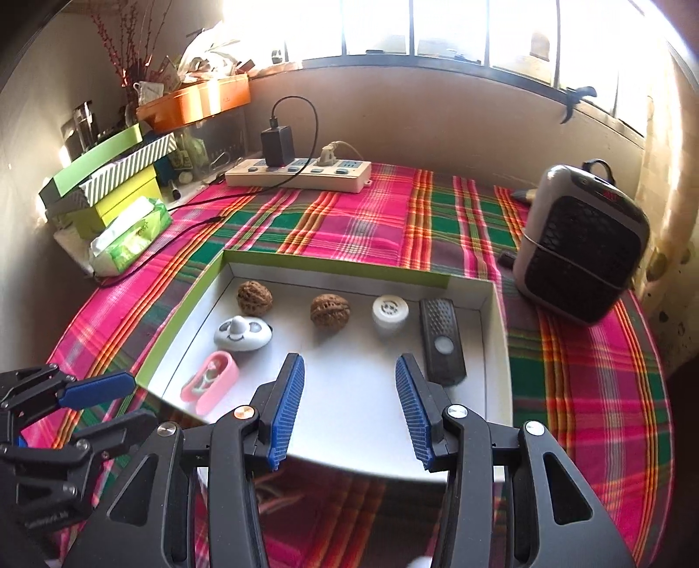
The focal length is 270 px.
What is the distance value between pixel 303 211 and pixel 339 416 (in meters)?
0.258

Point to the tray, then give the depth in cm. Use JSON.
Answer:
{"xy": [496, 332], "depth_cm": 16.9}

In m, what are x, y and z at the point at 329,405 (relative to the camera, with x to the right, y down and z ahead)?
(-0.012, 0.074, 0.167)

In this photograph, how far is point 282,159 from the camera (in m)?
0.392

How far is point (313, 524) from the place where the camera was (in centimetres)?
11.4

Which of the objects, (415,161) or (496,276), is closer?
(496,276)

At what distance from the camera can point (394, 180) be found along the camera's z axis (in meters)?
0.404

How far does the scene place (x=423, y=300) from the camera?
0.195 meters

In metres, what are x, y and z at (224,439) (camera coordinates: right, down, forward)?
(-0.036, 0.042, 0.064)

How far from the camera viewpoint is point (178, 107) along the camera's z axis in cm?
34.6

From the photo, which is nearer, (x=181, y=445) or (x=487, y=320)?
(x=181, y=445)

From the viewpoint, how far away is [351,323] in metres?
0.211

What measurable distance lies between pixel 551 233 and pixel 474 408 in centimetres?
14.8

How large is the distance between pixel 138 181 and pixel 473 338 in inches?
21.98

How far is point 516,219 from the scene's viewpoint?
1.070ft

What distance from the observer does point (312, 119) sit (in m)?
0.490

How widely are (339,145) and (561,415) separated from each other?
0.490 meters

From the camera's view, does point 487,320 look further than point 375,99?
No
